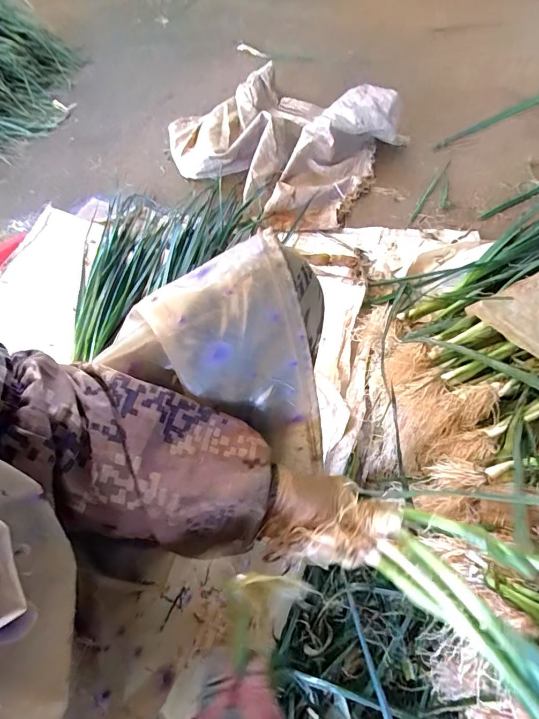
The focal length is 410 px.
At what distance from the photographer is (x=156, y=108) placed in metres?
1.360

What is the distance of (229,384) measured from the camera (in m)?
0.358

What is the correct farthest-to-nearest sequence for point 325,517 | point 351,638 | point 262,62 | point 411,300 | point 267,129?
point 262,62 → point 267,129 → point 411,300 → point 351,638 → point 325,517

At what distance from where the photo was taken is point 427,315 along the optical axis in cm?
76.7

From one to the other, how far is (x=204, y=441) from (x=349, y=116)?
0.917m

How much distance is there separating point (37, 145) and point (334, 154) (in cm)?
98.9

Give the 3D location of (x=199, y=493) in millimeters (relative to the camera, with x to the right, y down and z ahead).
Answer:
(-54, 103, 312)

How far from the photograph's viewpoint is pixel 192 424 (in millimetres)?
340

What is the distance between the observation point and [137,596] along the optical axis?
1.153 ft

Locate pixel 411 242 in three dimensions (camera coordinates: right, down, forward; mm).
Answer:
(316, -261, 903)

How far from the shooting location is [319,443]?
435 mm

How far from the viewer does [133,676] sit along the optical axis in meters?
0.348

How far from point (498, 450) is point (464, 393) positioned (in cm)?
8.7

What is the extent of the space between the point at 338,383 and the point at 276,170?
1.964ft

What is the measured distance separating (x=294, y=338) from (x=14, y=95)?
164.8 cm

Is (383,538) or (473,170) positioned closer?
(383,538)

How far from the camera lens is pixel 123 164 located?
1.217m

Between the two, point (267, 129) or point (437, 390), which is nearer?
point (437, 390)

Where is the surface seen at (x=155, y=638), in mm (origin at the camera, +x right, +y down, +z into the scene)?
(-108, 265, 384)

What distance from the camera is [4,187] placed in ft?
4.091

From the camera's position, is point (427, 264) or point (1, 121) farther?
point (1, 121)

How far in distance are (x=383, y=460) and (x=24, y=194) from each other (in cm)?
125.0

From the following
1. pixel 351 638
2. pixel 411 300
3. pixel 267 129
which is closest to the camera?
pixel 351 638
